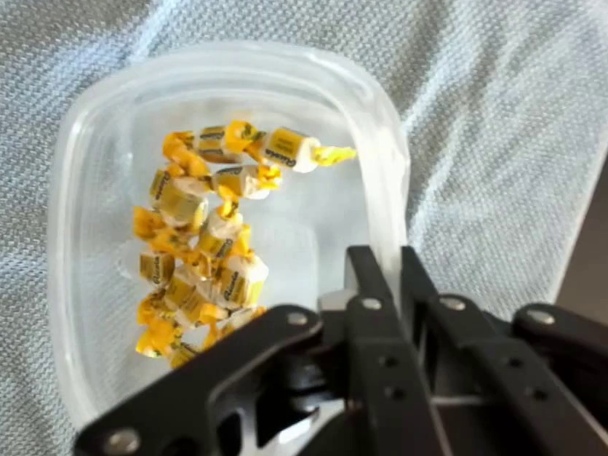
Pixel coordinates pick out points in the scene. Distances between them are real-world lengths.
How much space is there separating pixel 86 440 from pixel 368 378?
4.7 cm

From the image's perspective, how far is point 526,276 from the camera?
1.312ft

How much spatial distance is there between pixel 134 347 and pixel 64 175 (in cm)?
11.9

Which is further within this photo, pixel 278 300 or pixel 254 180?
pixel 278 300

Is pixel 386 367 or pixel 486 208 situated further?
pixel 486 208

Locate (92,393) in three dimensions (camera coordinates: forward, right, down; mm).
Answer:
(352, -141, 111)

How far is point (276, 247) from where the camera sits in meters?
0.348

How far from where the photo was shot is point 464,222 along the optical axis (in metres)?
0.380

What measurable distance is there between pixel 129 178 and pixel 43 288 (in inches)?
3.64

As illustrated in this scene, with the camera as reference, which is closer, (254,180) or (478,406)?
(478,406)

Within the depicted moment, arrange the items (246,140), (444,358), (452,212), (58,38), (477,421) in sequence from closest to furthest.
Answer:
(477,421) < (444,358) < (246,140) < (58,38) < (452,212)

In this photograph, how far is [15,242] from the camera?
0.324 meters

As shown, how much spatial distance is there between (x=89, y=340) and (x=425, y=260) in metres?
0.235

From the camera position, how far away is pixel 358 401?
0.312 feet

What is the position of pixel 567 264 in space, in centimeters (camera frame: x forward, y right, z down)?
(40.5, 19.7, 2.7)

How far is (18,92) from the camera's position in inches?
12.15

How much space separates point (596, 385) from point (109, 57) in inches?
11.66

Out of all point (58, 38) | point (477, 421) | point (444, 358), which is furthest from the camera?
point (58, 38)

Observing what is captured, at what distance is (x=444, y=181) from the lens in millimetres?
370

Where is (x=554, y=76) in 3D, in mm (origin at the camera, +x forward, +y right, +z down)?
(367, 169, -102)

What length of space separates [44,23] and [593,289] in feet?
1.377

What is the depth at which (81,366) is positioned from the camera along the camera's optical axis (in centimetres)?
34.6

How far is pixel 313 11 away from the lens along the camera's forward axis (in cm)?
32.9
